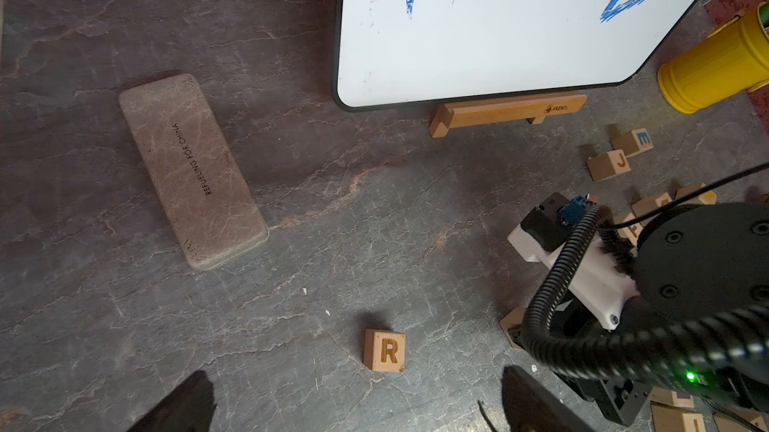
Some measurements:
<question>How should the TCP move, along its own three axes, to reach the whiteboard at column 452, row 28?</question>
<answer>right: 8.2cm / up: 10.9cm / forward: 23.3cm</answer>
